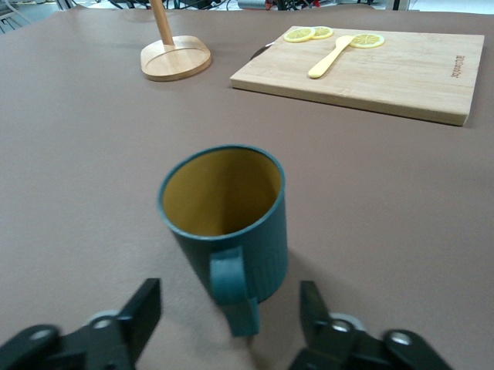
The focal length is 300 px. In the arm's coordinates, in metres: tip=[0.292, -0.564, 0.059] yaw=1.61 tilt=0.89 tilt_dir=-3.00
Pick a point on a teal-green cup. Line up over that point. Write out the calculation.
Teal-green cup: pixel (221, 196)
Going straight down, the gripper lands at: (230, 301)
Gap right in the image ≈ -0.014 m
Gap up in the image ≈ 0.100 m
Image right, in the arm's axes = (cos(yaw), sin(yaw)) = (cos(1.61), sin(1.61)) = (-0.039, 0.999)
Image up, in the arm's axes = (-sin(yaw), cos(yaw)) = (-0.999, -0.039)
Move = gap right * image right + gap up * image up = -0.014 * (-0.039, 0.999) + 0.100 * (-0.999, -0.039) = (-0.099, -0.018) m
Target = tip + move = (0.292, -0.564) + (-0.099, -0.018) = (0.193, -0.582) m
Length of the move = sqrt((-0.099)^2 + (-0.018)^2) = 0.101 m
Already lined up (within 0.02 m)? 0.101 >= 0.02, so no
